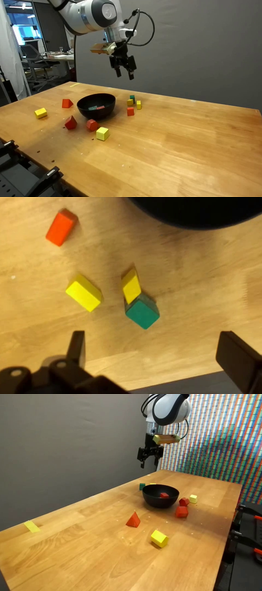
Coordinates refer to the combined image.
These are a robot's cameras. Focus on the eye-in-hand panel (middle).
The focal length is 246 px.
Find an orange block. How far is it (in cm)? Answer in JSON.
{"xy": [61, 228], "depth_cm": 22.7}
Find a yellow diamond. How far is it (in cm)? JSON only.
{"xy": [131, 285], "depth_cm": 26.0}
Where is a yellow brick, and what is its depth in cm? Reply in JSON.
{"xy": [84, 292], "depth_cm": 26.3}
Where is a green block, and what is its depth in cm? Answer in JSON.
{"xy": [143, 313], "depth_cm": 26.9}
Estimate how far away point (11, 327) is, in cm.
32.1
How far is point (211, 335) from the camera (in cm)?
32.2
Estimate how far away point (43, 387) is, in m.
0.109
